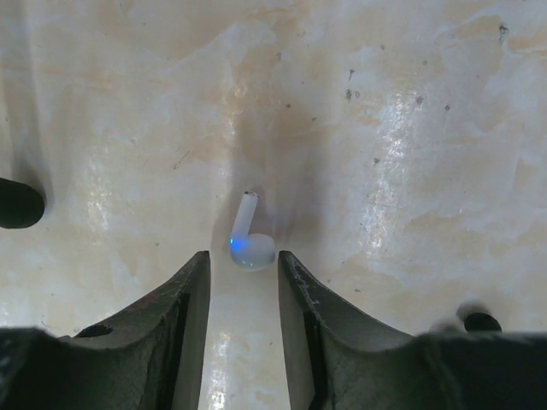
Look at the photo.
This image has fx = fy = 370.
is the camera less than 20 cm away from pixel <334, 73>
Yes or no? yes
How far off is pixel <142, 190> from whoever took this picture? 15.4 cm
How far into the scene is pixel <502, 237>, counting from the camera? 14.8 cm
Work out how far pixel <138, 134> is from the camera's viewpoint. 14.7 cm
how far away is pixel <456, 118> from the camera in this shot 13.6 cm
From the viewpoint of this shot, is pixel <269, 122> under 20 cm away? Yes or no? yes
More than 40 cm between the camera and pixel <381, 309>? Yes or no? no
